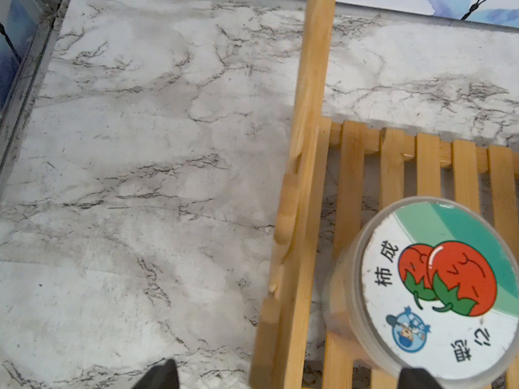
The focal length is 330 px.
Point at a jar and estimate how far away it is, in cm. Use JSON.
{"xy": [424, 303], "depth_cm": 14.7}
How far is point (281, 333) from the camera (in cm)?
10.1
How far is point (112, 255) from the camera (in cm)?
25.0
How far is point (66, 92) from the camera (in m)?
0.291
